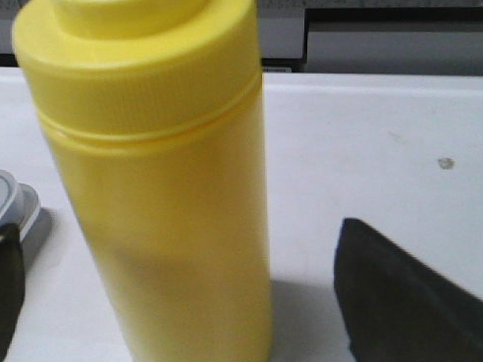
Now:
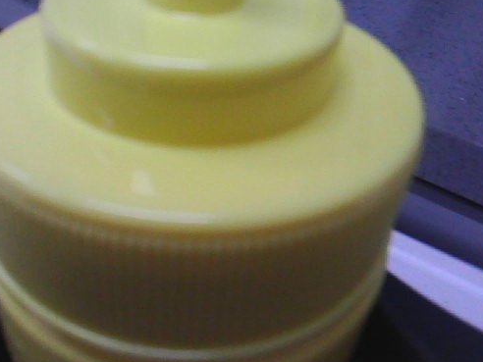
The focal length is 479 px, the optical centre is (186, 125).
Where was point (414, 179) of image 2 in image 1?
[362, 16]
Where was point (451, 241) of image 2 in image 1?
[422, 62]
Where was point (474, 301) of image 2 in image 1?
[459, 99]
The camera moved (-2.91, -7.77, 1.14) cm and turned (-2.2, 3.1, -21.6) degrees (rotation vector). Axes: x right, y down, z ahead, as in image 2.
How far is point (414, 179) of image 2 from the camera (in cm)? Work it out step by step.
In image 1: (362, 16)
Lens distortion: small
With the camera's turn undone = (362, 16) rotated by (2.2, -3.1, 21.6) degrees = (365, 66)
Disparity in y = 66 - 179 = -113 px
Pixels from centre = 66 - 125 = -59 px
Depth = (focal length * move down - pixels from centre * move ahead) / disparity = (479 * (-7.77) - (-59) * 1.14) / (-113) = (-3721.83 - (-67.26)) / (-113) = -3654.57 / (-113) = 32.3 cm
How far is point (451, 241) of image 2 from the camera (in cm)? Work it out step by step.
In image 1: (422, 62)
Lens distortion: small
With the camera's turn undone = (422, 62) rotated by (2.2, -3.1, 21.6) degrees = (401, 130)
Disparity in y = 130 - 241 = -111 px
Pixels from centre = 130 - 125 = 5 px
Depth = (focal length * move down - pixels from centre * move ahead) / disparity = (479 * (-7.77) - 5 * 1.14) / (-111) = (-3721.83 - 5.7) / (-111) = -3727.53 / (-111) = 33.6 cm
